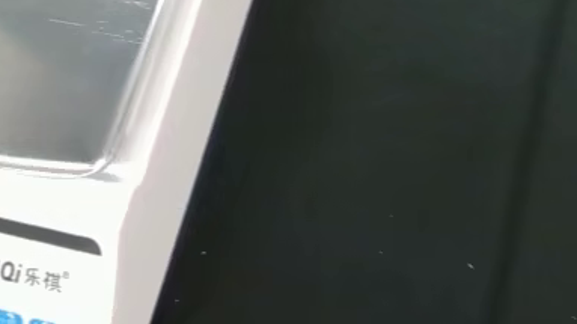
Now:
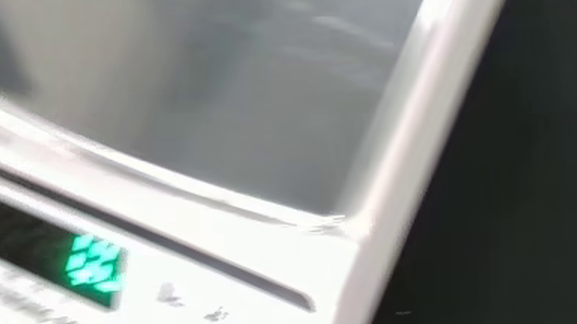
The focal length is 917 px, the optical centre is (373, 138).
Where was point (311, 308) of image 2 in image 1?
[97, 251]
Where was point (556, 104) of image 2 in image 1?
[329, 50]
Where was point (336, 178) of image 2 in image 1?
[101, 127]
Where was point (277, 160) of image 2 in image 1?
[47, 119]
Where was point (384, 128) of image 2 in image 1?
[142, 77]
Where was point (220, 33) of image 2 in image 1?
out of view
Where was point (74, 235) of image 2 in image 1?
out of view
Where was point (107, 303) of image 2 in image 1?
out of view
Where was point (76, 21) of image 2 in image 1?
out of view
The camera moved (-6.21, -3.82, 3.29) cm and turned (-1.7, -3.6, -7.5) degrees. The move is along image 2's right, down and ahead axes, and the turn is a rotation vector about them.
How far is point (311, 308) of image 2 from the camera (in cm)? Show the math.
In image 1: (97, 251)
Lens distortion: small
With the camera's turn undone = (97, 251) rotated by (1.7, 3.6, 7.5) degrees = (149, 189)
Parallax in x = 149 − 311 = -162 px
Pixels from centre = 149 − 373 = -224 px
Depth = (focal length × move right − pixels from centre × move ahead) / parallax = (917 × (-6.21) − (-224) × 3.29) / (-162) = (-5694.57 − (-736.96)) / (-162) = -4957.61 / (-162) = 30.6 cm
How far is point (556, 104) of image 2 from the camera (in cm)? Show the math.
In image 1: (329, 50)
Lens distortion: small
With the camera's turn undone = (329, 50) rotated by (1.7, 3.6, 7.5) degrees = (400, 21)
Parallax in x = 400 − 556 = -156 px
Pixels from centre = 400 − 373 = 27 px
Depth = (focal length × move right − pixels from centre × move ahead) / parallax = (917 × (-6.21) − 27 × 3.29) / (-156) = (-5694.57 − 88.83) / (-156) = -5783.4 / (-156) = 37.1 cm
